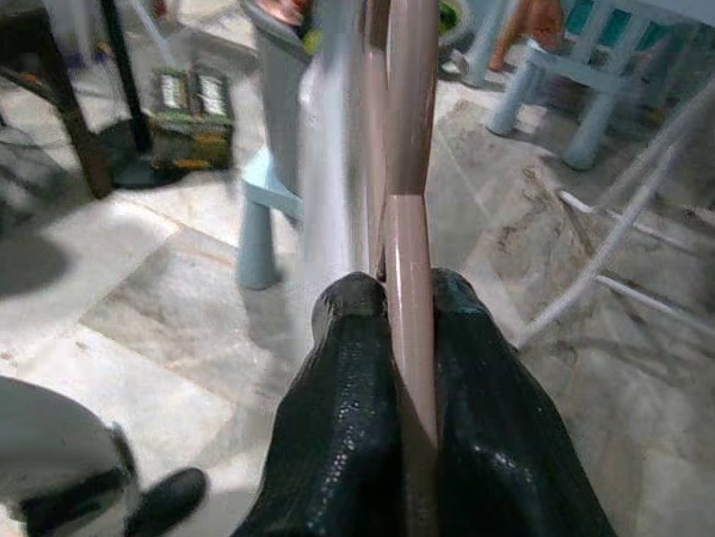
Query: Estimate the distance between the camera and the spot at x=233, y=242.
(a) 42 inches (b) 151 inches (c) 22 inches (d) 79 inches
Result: a
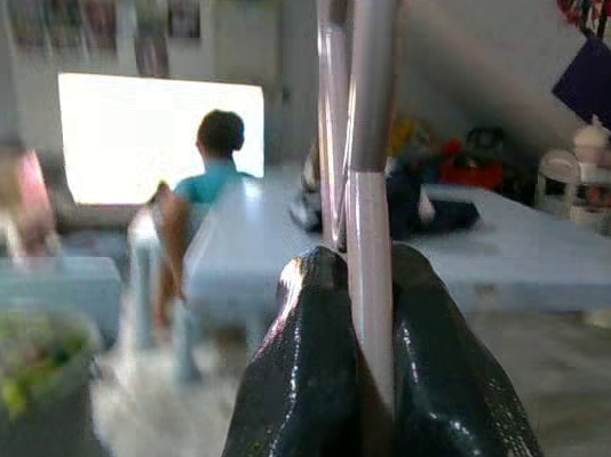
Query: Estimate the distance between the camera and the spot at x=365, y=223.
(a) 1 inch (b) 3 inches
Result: b
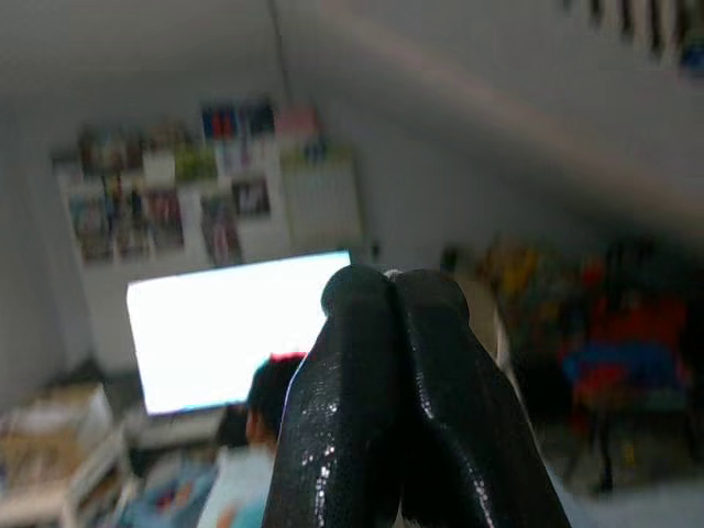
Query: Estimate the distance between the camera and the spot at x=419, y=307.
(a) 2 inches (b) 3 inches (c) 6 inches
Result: b
